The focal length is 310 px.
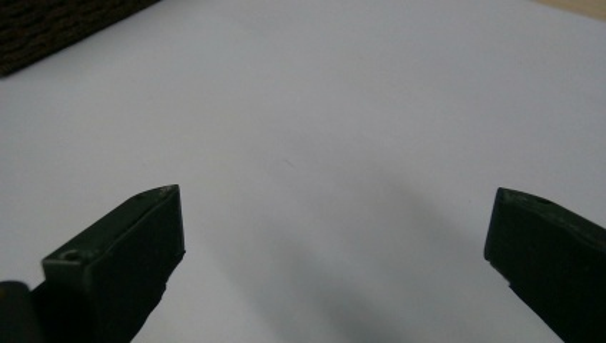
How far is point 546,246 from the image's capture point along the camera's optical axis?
0.07 metres

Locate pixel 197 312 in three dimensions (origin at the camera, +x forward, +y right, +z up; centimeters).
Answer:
(16.9, -5.7, -7.7)

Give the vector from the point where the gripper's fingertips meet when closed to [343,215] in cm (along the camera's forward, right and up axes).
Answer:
(8.2, 1.7, -2.1)

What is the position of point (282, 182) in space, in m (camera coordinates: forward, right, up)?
(0.211, -0.014, -0.007)

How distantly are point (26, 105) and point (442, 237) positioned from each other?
0.35 metres

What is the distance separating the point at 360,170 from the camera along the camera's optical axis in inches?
8.30

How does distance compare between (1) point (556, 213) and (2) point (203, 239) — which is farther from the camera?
(2) point (203, 239)

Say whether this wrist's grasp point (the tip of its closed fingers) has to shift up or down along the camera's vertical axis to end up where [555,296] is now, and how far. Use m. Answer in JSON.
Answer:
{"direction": "down", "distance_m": 0.022}

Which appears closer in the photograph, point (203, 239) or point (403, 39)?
point (203, 239)

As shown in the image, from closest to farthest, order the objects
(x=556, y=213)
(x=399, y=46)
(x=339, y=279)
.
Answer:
(x=556, y=213), (x=339, y=279), (x=399, y=46)

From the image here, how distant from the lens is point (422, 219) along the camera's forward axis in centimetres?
18.8

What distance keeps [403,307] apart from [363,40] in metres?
0.23

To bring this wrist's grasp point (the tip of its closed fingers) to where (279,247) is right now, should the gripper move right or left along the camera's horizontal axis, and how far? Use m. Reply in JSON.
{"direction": "left", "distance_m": 0.023}

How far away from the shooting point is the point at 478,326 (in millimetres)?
154

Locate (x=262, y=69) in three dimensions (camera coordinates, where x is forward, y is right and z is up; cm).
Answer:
(27.9, -3.6, 9.2)

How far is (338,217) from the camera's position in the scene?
0.19 meters

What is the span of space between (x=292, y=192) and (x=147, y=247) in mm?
137

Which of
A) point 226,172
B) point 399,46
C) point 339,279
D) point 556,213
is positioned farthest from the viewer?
point 399,46

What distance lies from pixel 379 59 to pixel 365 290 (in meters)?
0.20

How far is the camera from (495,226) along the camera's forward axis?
0.09 meters

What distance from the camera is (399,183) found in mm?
203

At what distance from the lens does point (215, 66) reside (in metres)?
0.29

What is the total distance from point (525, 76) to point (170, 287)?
303 millimetres

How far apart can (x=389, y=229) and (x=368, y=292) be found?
0.130ft

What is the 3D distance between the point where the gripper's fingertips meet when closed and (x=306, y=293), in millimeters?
84

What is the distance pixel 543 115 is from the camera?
0.23 m

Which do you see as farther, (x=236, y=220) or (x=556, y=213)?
(x=236, y=220)
